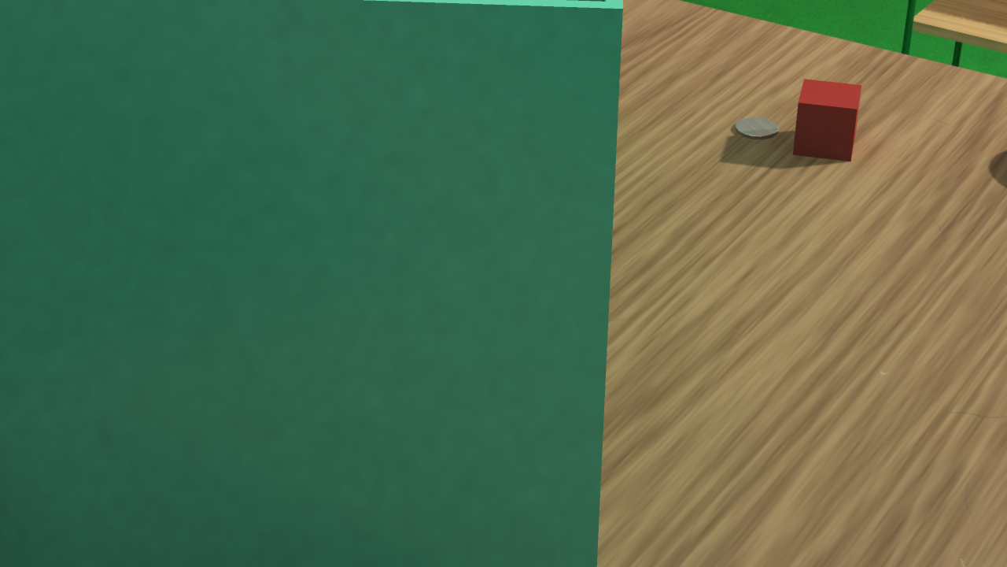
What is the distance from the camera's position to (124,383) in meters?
0.560

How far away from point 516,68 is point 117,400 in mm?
171

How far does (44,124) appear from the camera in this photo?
514 mm

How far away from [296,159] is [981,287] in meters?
0.386

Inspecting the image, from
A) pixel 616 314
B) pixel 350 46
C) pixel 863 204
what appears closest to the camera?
pixel 350 46

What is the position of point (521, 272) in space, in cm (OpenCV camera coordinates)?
(0.5, -0.3, 53.0)

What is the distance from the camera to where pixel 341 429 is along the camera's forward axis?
564 mm

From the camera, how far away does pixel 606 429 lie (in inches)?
27.35

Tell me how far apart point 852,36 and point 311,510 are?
228.6cm

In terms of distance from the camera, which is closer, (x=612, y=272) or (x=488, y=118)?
(x=488, y=118)

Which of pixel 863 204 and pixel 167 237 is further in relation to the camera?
pixel 863 204

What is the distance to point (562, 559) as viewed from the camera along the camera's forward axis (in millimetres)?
585

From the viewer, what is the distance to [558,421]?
557 mm

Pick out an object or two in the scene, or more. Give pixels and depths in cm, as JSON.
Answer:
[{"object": "block", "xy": [827, 120], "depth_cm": 88.2}]

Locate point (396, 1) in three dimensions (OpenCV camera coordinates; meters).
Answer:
(-0.029, -0.077, 0.488)

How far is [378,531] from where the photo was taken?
584mm

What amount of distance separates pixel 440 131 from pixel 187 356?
11.2 cm

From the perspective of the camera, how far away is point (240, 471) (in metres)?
0.575
